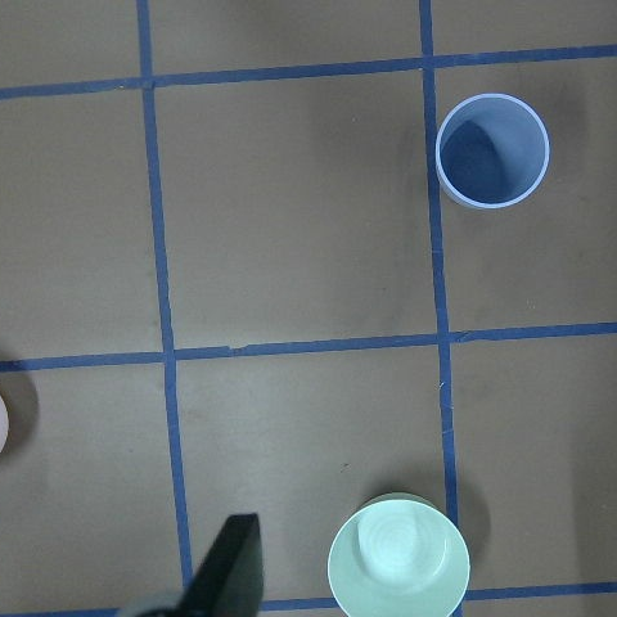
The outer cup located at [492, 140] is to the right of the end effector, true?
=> yes
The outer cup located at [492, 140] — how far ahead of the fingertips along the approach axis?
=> approx. 359 millimeters
